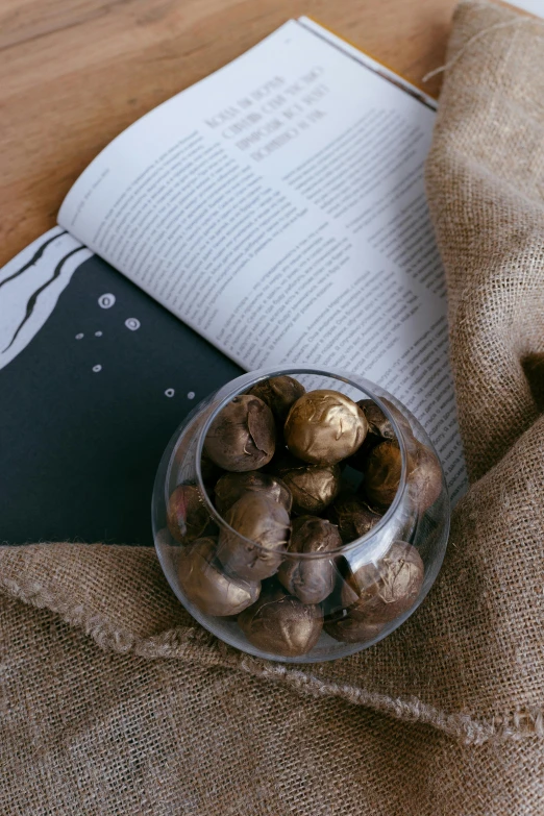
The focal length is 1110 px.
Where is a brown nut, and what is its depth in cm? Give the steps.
Location: (258, 532)
Opposite edges: (243, 577), (265, 497)
Size in the image = sqrt((265 - 243)^2 + (577 - 497)^2) = 83 px
Physical size ≈ 3.9 cm
Depth = focal length * physical size / size in the image = 1110 * 3.9 / 83 = 52.2 cm
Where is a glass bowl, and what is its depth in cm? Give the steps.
Location: (304, 574)
Opposite edges: (154, 541), (446, 539)
Size in the image = sqrt((446 - 154)^2 + (541 - 539)^2) = 292 px
Physical size ≈ 14.2 cm
Depth = focal length * physical size / size in the image = 1110 * 14.2 / 292 = 54.0 cm
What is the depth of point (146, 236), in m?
0.770
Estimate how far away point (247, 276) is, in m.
0.755
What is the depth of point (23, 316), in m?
0.749
